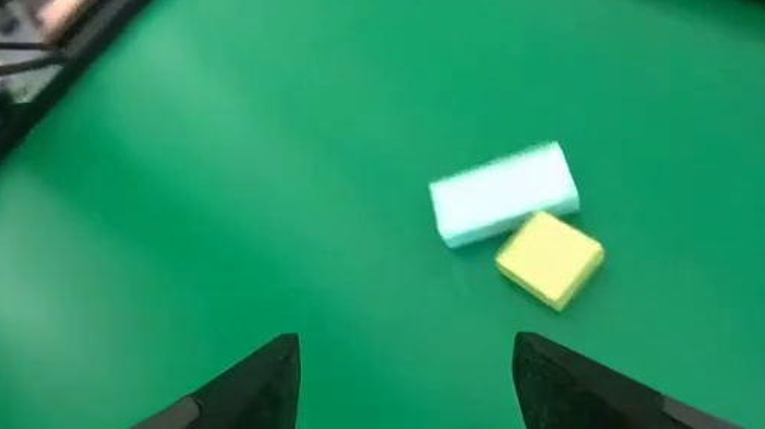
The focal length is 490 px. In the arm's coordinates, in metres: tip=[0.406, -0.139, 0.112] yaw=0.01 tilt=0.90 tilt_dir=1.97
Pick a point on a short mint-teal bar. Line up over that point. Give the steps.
Short mint-teal bar: pixel (502, 194)
Where the gripper would land: (502, 421)
Gap right in the image ≈ 0.016 m
Gap up in the image ≈ 0.093 m
Image right, in the arm's axes = (cos(yaw), sin(yaw)) = (cos(0.01), sin(0.01)) = (1.000, 0.010)
Image up, in the arm's axes = (-sin(yaw), cos(yaw)) = (-0.010, 1.000)
Move = gap right × image right + gap up × image up = 0.016 × (1.000, 0.010) + 0.093 × (-0.010, 1.000) = (0.015, 0.093) m
New position = tip + move = (0.406, -0.139) + (0.015, 0.093) = (0.421, -0.046) m
Distance to move = √(0.015² + 0.093²) = 0.094 m
Already lined up (within 0.02 m)? 0.094 ≥ 0.02, so no
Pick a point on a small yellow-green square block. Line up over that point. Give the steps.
Small yellow-green square block: pixel (551, 259)
Where the gripper would land: (502, 421)
Gap right in the image ≈ 0.031 m
Gap up in the image ≈ 0.060 m
Image right, in the arm's axes = (cos(yaw), sin(yaw)) = (cos(0.01), sin(0.01)) = (1.000, 0.010)
Image up, in the arm's axes = (-sin(yaw), cos(yaw)) = (-0.010, 1.000)
Move = gap right × image right + gap up × image up = 0.031 × (1.000, 0.010) + 0.060 × (-0.010, 1.000) = (0.030, 0.060) m
New position = tip + move = (0.406, -0.139) + (0.030, 0.060) = (0.436, -0.079) m
Distance to move = √(0.030² + 0.060²) = 0.067 m
Already lined up (within 0.02 m)? 0.067 ≥ 0.02, so no
